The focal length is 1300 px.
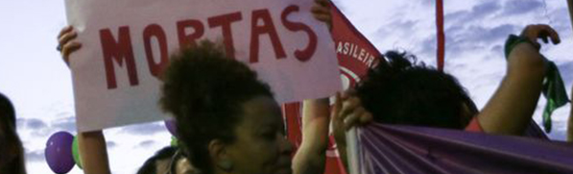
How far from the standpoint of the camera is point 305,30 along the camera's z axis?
397cm

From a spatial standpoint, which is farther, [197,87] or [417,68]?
[417,68]

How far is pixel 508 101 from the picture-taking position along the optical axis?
353 centimetres

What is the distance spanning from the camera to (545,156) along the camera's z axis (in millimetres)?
3069

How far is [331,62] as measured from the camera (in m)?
3.95

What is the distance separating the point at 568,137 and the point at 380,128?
161cm

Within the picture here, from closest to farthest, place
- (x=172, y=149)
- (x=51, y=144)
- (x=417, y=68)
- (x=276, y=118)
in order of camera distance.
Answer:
(x=276, y=118), (x=417, y=68), (x=172, y=149), (x=51, y=144)

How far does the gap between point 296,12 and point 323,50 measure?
0.17 meters

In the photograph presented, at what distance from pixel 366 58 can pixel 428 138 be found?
4003 millimetres

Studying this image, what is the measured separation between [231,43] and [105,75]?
1.31 ft

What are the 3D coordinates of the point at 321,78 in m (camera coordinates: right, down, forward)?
(0.10, -0.03, 3.90)

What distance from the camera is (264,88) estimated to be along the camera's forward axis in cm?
294

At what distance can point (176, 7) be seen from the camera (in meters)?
4.06

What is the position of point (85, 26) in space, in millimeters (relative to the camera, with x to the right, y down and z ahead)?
(-613, -185, 3957)

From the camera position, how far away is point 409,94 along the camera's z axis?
11.4 ft

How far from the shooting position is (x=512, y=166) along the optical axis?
308 centimetres

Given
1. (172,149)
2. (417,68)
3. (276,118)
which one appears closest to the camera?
(276,118)

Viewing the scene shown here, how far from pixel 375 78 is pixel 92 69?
893 mm

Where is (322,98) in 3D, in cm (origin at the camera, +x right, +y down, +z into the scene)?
(11, 3, 396)

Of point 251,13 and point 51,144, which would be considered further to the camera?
point 51,144

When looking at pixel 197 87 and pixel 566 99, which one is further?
pixel 566 99

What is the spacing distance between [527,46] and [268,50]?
78 centimetres

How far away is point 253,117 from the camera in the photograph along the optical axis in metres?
2.84
